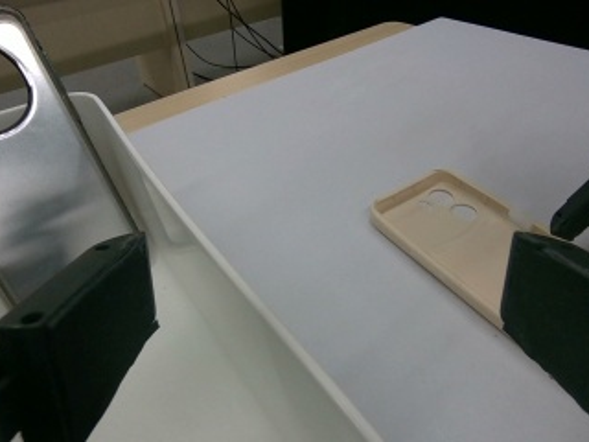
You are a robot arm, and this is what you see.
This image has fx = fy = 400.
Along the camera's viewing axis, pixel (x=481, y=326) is 22.0 cm out.
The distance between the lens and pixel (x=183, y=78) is 170.6 cm.
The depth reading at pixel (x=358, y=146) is 36.3 cm.
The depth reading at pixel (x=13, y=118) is 22.7 cm.
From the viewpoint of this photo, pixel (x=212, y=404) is 19.4 cm away.
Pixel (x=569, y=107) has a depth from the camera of 39.4 cm.
